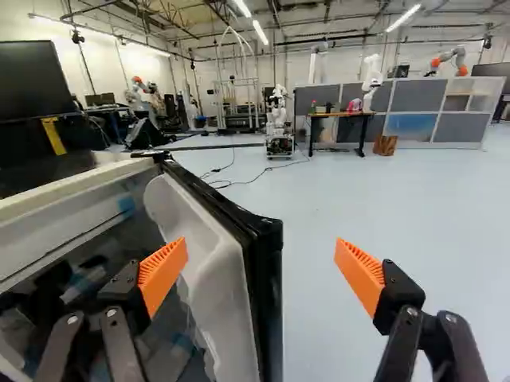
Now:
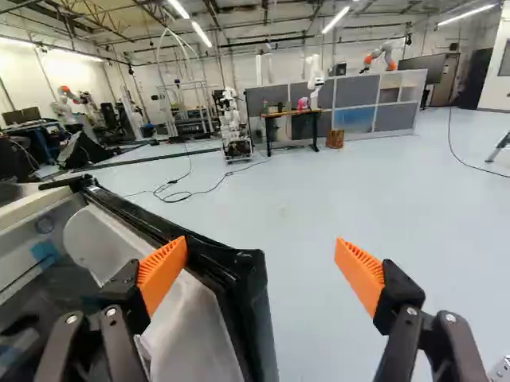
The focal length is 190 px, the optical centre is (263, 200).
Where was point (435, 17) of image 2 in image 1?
out of view
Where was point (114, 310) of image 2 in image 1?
on the gripper
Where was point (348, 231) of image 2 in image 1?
[383, 241]
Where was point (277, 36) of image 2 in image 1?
[336, 34]
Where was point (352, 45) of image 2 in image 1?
[419, 46]
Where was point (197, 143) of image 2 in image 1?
[242, 137]
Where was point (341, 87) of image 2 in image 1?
[400, 91]
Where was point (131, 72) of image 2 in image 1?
[192, 67]
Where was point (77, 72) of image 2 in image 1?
[148, 64]
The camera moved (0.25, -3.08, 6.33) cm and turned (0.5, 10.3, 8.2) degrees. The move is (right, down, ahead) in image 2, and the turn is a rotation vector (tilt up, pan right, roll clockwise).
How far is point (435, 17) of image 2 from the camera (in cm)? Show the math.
Match in image 1: out of view, so can't triangulate
Depth ≈ 663.4 cm
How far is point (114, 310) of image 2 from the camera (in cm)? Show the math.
Match in image 1: it moves with the camera, so can't triangulate
Depth ≈ 10.0 cm
